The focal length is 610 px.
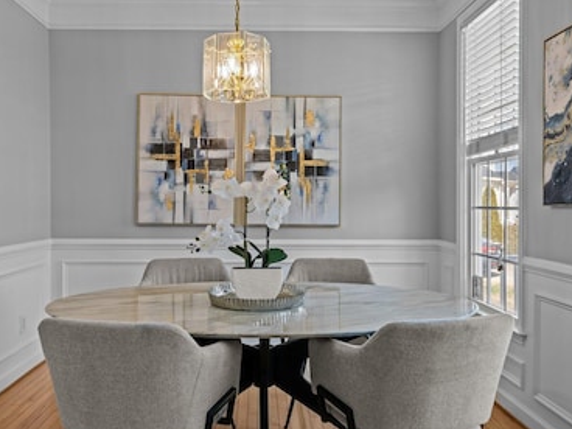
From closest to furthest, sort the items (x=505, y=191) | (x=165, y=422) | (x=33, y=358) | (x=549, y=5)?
(x=165, y=422) → (x=549, y=5) → (x=505, y=191) → (x=33, y=358)

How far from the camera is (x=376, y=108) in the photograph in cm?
473

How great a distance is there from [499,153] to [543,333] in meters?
1.13

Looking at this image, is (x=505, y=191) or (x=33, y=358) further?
(x=33, y=358)

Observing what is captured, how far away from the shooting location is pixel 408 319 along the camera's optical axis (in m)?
2.23

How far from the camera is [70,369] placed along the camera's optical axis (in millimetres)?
1827

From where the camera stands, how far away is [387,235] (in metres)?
4.76

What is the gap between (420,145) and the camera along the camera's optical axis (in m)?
4.76

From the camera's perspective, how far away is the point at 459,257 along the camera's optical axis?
168 inches

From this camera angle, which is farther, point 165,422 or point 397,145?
point 397,145

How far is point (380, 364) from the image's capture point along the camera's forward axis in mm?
1861

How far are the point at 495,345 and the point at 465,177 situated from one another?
98.8 inches

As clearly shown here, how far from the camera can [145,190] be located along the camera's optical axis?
464cm

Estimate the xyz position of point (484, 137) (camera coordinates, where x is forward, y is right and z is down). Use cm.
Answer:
(389, 125, -49)

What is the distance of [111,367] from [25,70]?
3.07 m

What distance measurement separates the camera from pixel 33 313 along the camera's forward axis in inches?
171

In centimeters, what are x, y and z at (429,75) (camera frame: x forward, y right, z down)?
(475, 111, -108)

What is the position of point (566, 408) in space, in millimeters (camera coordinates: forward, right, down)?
(2887, 1292, 891)

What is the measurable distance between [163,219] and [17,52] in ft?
5.08

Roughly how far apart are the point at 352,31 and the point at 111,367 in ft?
11.8

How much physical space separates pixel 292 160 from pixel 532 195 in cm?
193

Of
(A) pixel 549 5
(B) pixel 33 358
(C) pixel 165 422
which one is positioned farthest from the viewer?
(B) pixel 33 358

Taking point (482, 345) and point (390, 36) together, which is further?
point (390, 36)
